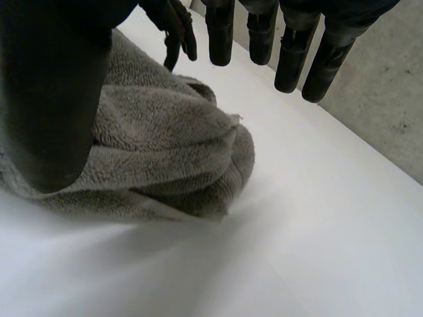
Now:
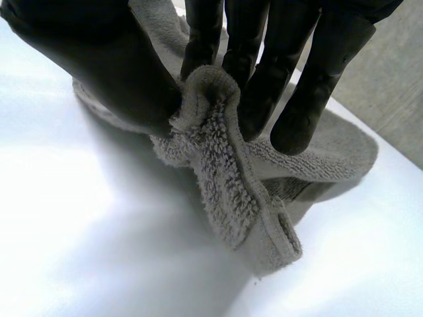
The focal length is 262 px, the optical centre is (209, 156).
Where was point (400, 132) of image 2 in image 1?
[330, 97]
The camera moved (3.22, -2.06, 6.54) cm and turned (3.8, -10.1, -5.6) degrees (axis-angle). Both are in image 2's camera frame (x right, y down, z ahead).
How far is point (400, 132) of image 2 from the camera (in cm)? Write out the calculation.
Match in image 1: (330, 97)
Lens distortion: small
Without the rotation = (330, 97) rotated by (-3.8, 10.1, 5.6) degrees = (395, 125)
Shift in y = 125 - 132 = -7 px, too small to triangulate
Depth ≈ 55.0 cm
